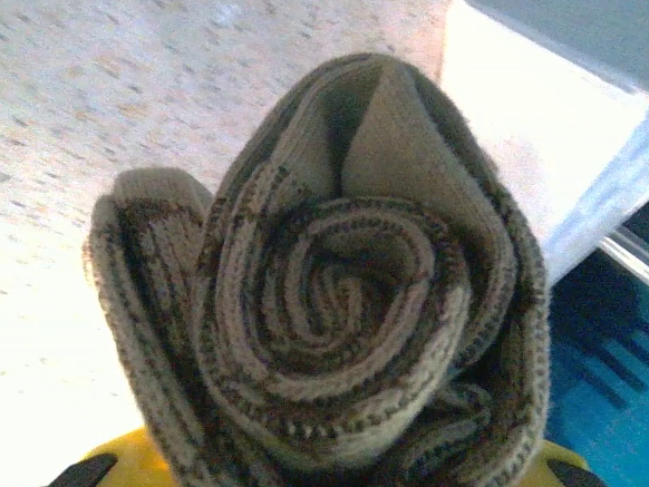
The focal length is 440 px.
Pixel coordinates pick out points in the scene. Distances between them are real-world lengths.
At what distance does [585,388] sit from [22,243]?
794 mm

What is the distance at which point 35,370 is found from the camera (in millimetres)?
221

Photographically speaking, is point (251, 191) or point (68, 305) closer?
point (251, 191)

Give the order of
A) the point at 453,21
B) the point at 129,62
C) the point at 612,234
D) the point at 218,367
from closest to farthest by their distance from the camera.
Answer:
the point at 218,367 → the point at 129,62 → the point at 453,21 → the point at 612,234

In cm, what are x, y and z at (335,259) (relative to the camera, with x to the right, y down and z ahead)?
(0.2, 0.3, 7.3)

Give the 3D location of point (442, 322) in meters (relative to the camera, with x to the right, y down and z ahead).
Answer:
(0.016, 0.011, 0.060)

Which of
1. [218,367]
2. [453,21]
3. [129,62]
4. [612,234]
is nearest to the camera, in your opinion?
[218,367]

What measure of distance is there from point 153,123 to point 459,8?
16.5cm

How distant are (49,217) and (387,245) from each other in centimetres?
15.3

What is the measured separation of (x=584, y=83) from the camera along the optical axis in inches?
7.28

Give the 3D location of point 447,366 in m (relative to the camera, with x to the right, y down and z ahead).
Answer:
(0.017, 0.017, 0.060)

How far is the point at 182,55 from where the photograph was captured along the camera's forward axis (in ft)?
0.511

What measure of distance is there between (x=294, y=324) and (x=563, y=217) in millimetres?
206

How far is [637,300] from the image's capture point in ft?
2.398

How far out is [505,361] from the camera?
6.4cm

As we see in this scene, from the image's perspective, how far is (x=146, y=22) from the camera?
0.141 m

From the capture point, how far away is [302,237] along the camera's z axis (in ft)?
0.235

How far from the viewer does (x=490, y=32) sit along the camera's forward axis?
0.215 metres

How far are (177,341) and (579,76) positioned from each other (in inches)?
7.84

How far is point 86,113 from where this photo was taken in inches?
5.84

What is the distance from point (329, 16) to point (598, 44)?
0.118 meters

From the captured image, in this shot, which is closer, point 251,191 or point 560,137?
point 251,191

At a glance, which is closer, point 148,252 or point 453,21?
point 148,252
